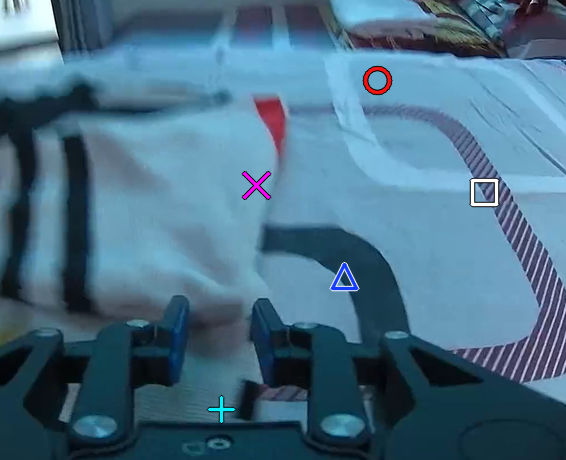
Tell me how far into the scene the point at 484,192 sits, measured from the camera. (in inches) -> 10.4 inches
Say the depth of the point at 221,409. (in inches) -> 6.0 inches
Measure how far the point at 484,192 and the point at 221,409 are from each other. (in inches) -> 8.6 inches
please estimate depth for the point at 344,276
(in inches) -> 8.2 inches
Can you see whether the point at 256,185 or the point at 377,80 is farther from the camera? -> the point at 377,80
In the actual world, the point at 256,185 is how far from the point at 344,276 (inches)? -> 3.1 inches
